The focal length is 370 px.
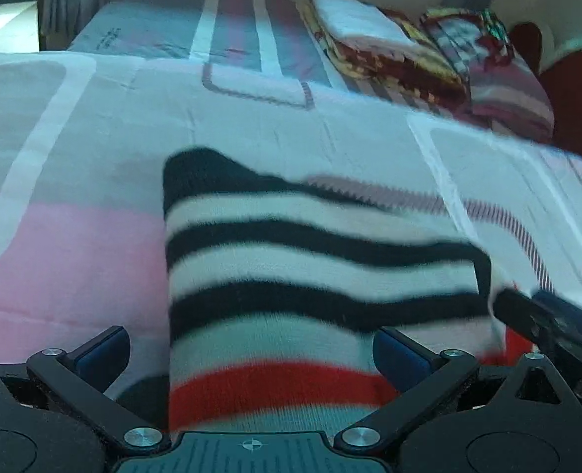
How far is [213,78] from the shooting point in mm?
318

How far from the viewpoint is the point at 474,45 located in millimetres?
1211

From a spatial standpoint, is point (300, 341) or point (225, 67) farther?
point (225, 67)

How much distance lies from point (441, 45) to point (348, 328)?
5.171 feet

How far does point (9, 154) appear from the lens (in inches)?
7.82

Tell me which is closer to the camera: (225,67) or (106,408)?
(106,408)

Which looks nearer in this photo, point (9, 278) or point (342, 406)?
point (342, 406)

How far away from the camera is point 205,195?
17.5 cm

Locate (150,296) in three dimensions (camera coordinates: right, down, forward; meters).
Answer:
(-0.071, 0.031, 0.179)

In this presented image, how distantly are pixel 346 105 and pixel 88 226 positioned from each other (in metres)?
0.270

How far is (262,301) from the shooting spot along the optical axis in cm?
13.9

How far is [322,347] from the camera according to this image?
0.135 meters

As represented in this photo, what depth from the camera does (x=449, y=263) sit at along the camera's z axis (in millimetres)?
198

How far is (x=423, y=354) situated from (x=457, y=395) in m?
0.027

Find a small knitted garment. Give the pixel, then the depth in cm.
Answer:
(301, 275), 15.8 cm

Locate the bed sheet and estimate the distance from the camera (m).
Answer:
[4, 205], 0.175 m

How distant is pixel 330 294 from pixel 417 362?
2.20 inches

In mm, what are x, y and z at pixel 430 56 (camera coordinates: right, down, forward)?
(502, -623, 1133)

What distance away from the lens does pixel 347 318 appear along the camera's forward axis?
0.499 ft
